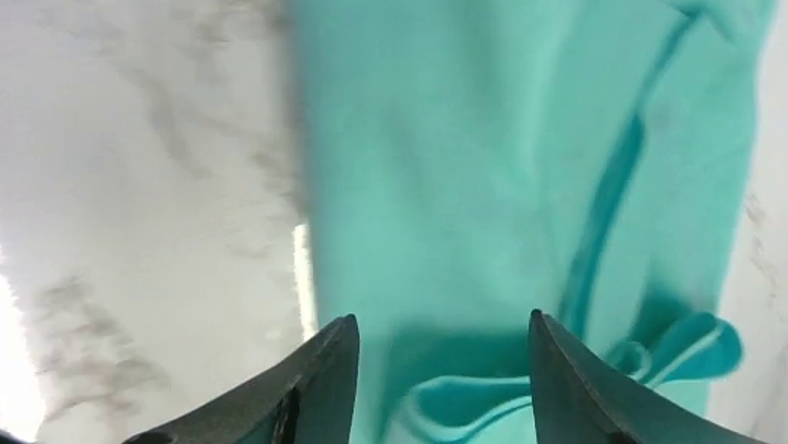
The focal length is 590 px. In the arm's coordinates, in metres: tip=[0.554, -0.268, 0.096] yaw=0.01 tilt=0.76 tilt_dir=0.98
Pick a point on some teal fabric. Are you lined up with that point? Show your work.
Teal fabric: pixel (531, 101)
Going straight down, the gripper lands at: (345, 258)
Gap right in the picture ≈ 0.074 m
Gap up in the picture ≈ 0.054 m
Picture right, in the arm's axes = (cos(yaw), sin(yaw)) = (cos(0.01), sin(0.01)) = (1.000, 0.010)
Picture up, in the arm's axes = (-sin(yaw), cos(yaw)) = (-0.010, 1.000)
Move = gap right × picture right + gap up × picture up = 0.074 × (1.000, 0.010) + 0.054 × (-0.010, 1.000) = (0.073, 0.055) m
New position = tip + move = (0.554, -0.268) + (0.073, 0.055) = (0.627, -0.213) m
Length of the move = √(0.073² + 0.055²) = 0.091 m
Lined up (within 0.02 m)? 0.091 ≥ 0.02, so no
